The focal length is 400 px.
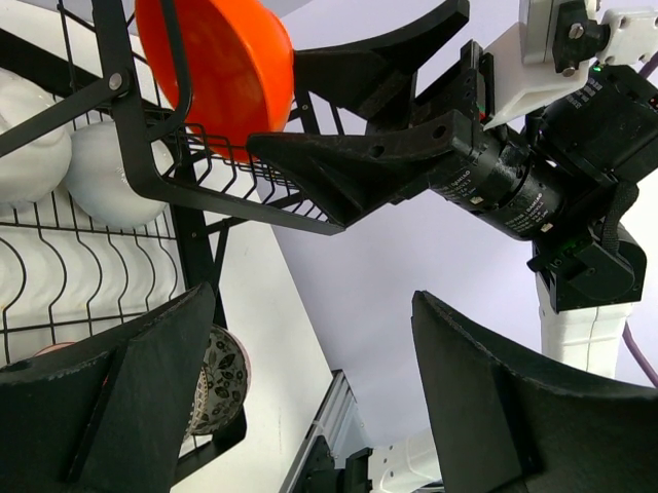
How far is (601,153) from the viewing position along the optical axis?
0.234 m

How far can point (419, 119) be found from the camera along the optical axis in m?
0.235

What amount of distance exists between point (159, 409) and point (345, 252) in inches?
28.52

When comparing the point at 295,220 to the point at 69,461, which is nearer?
the point at 69,461

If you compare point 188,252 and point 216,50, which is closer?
point 216,50

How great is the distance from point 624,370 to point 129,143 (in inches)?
35.19

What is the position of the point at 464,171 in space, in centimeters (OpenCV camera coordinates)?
(7.9, -4.5, 23.3)

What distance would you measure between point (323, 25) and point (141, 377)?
0.757m

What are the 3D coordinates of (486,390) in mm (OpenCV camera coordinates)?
(31, 28, 79)

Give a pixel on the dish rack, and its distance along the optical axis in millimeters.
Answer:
(125, 113), 190 millimeters

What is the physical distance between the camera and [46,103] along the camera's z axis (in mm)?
324

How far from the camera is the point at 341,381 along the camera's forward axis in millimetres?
887

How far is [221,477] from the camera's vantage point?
498 mm

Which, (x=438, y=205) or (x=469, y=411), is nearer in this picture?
(x=469, y=411)

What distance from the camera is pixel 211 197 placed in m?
0.220

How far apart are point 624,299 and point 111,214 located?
1.494ft

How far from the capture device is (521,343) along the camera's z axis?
2.585 feet

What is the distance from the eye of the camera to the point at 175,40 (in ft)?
0.594
